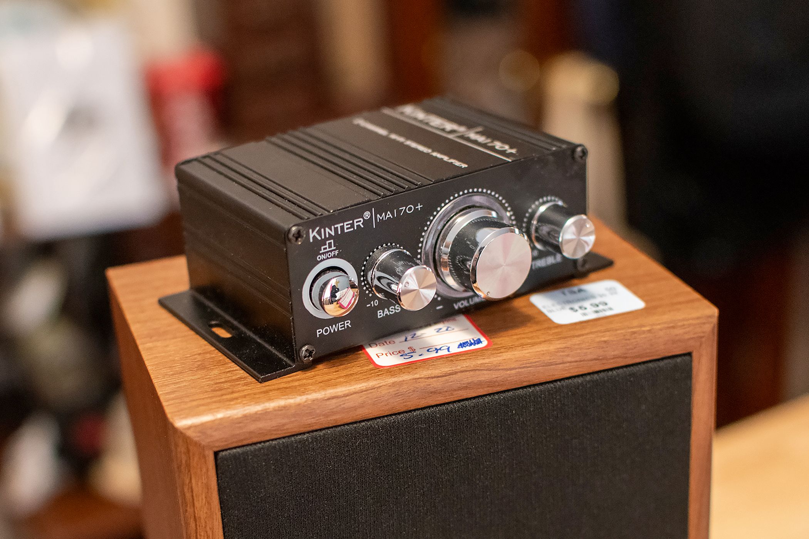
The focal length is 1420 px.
**Question:** Does the gap between the lens and the mini amplifier at pixel x=374, y=228 exceed 700 mm? Yes or no?
**Answer:** No

**Question:** Estimate how far from the lens the surface at x=160, y=352 is. Answer in millimeters. No need to be exact.
**Answer:** 484 mm

**Question:** camera to the surface at x=324, y=261 distance pls
Answer in millimeters. No need to be exact.
**Answer:** 454 mm

**Question:** Length of the straight line joining the surface at x=438, y=347 and the mini amplifier at pixel x=374, y=228, in millimeters? No need to be exact.
**Answer:** 49 mm

